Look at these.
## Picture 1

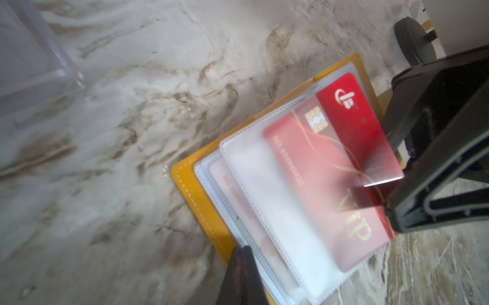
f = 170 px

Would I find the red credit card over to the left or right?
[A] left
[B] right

[B]

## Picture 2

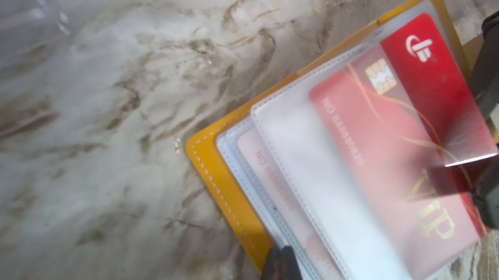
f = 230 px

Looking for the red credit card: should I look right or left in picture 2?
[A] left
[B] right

[B]

